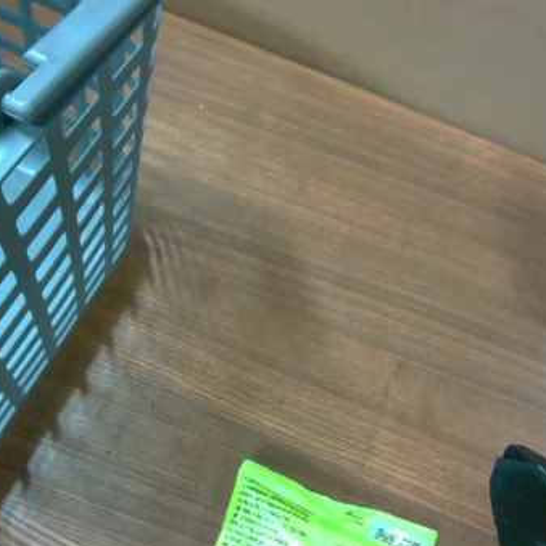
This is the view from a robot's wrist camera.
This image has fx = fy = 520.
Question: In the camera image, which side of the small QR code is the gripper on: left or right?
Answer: left

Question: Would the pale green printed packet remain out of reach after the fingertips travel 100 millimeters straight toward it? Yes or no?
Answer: yes

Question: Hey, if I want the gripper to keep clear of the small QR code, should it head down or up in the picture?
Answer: up

